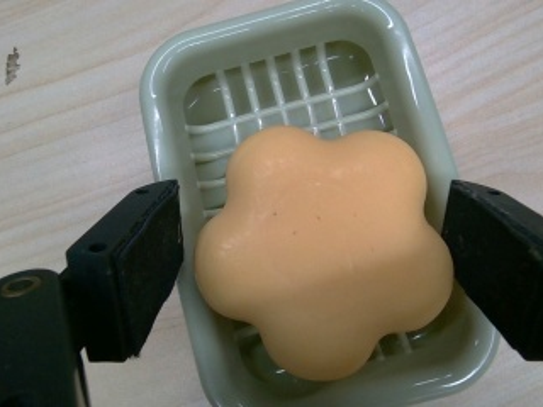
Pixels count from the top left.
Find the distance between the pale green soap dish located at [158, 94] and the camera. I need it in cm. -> 12.0 cm.
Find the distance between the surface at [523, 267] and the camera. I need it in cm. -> 6.8 cm.
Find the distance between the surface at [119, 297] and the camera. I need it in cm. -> 6.9 cm.
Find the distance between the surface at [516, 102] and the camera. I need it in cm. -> 13.3 cm.
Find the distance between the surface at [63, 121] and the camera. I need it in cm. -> 15.1 cm.
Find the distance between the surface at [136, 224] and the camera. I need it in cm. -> 7.6 cm.
